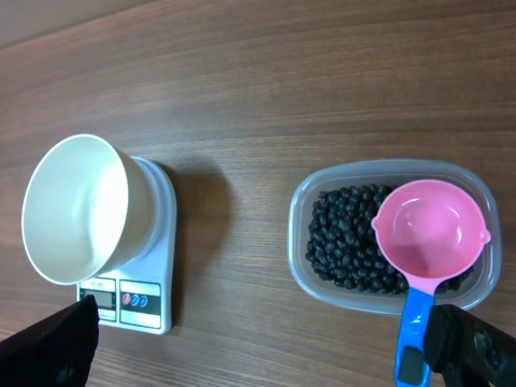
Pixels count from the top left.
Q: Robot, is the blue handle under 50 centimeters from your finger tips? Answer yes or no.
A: yes
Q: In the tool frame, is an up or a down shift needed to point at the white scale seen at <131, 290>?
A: down
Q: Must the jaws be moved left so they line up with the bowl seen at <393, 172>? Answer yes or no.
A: no
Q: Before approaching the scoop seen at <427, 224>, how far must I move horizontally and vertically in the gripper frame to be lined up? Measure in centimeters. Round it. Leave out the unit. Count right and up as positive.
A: [13, -7]
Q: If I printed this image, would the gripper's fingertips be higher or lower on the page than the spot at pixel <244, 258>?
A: lower
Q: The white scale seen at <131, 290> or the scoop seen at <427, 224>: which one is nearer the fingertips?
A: scoop
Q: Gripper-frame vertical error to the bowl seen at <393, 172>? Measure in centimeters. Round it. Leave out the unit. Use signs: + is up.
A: -3
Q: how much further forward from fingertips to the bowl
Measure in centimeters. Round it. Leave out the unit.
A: 20
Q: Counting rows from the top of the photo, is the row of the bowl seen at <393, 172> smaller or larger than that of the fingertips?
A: smaller
